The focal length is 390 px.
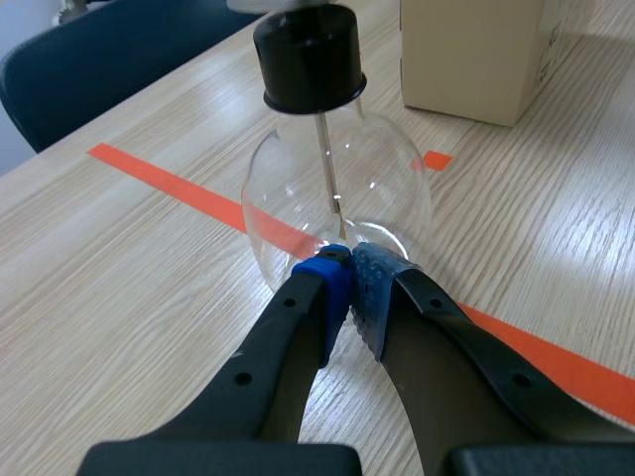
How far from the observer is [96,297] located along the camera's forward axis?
0.259m

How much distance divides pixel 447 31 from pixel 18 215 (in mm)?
389

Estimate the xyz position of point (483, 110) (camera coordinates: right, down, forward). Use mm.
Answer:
(127, -106, 302)

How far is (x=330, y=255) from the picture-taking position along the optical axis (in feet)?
0.391

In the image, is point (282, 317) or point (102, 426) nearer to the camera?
point (282, 317)

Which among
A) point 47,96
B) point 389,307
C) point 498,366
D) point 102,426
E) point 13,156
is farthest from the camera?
point 13,156

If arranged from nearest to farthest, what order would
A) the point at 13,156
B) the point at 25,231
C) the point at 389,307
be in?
the point at 389,307 → the point at 25,231 → the point at 13,156

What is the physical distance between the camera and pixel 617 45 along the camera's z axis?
1.132 feet

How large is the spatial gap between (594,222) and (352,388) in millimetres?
171

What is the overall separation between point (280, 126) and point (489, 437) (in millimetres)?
127

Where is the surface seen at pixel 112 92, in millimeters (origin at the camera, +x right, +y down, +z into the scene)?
(-263, -194, 488)

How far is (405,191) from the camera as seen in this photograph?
0.172 m

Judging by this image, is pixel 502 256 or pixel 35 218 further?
pixel 35 218

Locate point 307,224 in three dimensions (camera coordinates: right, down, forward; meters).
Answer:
(-0.006, -0.009, 0.161)

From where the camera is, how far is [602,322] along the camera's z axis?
0.186 meters

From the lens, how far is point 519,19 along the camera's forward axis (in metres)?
0.246

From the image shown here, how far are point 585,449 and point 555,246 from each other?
0.204 meters

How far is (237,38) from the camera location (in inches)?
21.30

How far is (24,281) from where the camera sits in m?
0.284

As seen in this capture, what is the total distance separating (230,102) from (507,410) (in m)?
0.412

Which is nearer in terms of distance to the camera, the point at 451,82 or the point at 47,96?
the point at 451,82

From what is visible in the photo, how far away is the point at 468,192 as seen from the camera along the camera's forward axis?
26.0 cm

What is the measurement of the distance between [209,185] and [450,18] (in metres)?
0.218
